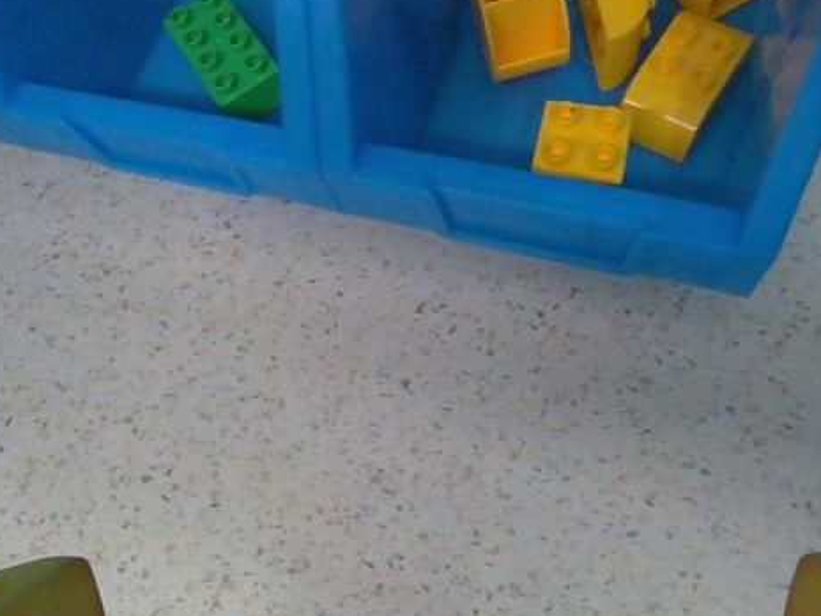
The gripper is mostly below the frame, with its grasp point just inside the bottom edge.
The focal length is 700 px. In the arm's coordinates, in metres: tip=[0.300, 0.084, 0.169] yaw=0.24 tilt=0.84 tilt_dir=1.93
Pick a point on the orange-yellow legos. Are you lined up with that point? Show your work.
Orange-yellow legos: at (623, 11)
Where the gripper would land if lowered straight down: (503, 600)
Offset right in the image ≈ 0.059 m
Offset up in the image ≈ 0.215 m
Image right, in the arm's axes = (cos(yaw), sin(yaw)) = (cos(0.24), sin(0.24)) = (0.971, 0.238)
Image up, in the arm's axes = (-sin(yaw), cos(yaw)) = (-0.238, 0.971)
Move = offset right × image right + offset up × image up = 0.059 × (0.971, 0.238) + 0.215 × (-0.238, 0.971) = (0.006, 0.223) m
Goal = tip + move = (0.300, 0.084) + (0.006, 0.223) = (0.306, 0.307) m
Distance to move = √(0.006² + 0.223²) = 0.223 m
Lined up (within 0.02 m)? 0.223 ≥ 0.02, so no
